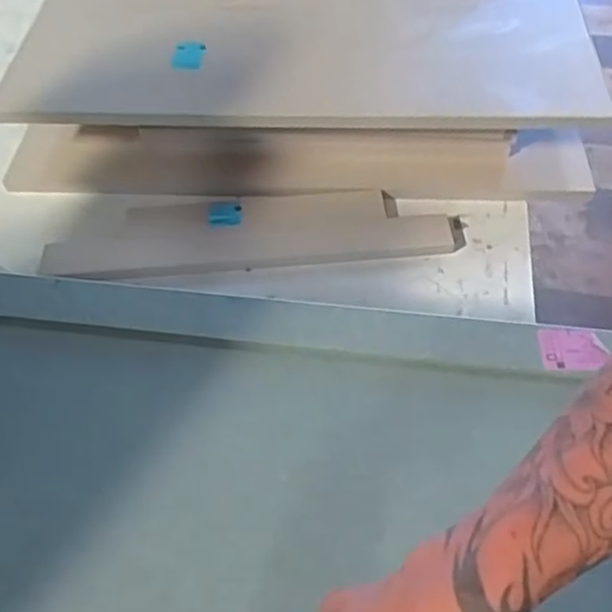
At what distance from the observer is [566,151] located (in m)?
0.848

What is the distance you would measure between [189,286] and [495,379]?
373mm

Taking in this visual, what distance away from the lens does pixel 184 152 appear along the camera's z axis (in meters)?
0.847

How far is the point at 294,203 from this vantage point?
81.6 centimetres

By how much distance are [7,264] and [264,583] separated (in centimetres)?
51.9

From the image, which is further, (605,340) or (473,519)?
(605,340)

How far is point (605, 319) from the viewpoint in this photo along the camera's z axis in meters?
1.653

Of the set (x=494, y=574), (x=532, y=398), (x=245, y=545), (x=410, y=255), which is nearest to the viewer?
(x=494, y=574)

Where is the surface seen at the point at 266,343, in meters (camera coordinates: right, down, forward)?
(-0.035, 0.033, 0.576)

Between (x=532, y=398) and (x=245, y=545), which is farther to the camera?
(x=532, y=398)

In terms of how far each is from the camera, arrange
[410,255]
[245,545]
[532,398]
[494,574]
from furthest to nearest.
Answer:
[410,255], [532,398], [245,545], [494,574]

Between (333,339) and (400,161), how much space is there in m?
0.361

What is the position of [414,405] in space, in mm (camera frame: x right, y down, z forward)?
(91, 83, 547)

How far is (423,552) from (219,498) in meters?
0.234

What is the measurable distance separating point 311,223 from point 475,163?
0.779 ft

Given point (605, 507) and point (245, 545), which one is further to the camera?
point (245, 545)

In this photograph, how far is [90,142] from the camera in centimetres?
83.7

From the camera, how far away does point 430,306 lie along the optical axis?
0.738m

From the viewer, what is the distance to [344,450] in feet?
1.733

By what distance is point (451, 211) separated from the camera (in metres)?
0.824

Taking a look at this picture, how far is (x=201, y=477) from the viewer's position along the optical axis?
1.676 feet

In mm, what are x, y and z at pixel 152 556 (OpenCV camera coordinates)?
(-111, 181, 474)

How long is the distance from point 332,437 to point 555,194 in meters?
0.486
